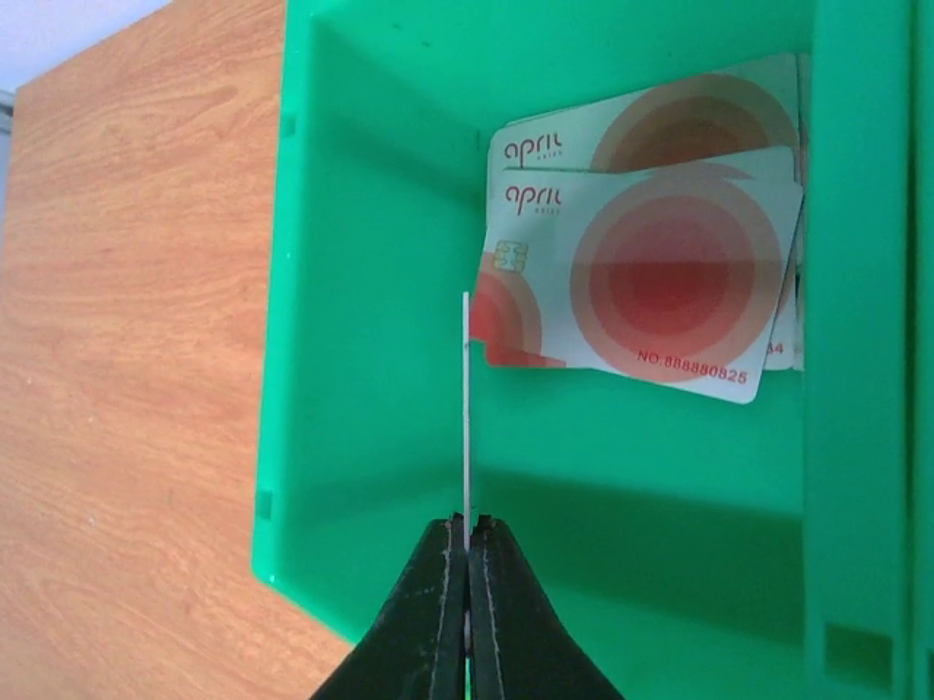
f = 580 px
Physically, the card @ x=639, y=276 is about 0.083 m in length.
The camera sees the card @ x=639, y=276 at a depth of 0.153 m.
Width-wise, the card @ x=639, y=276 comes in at 0.054 m.
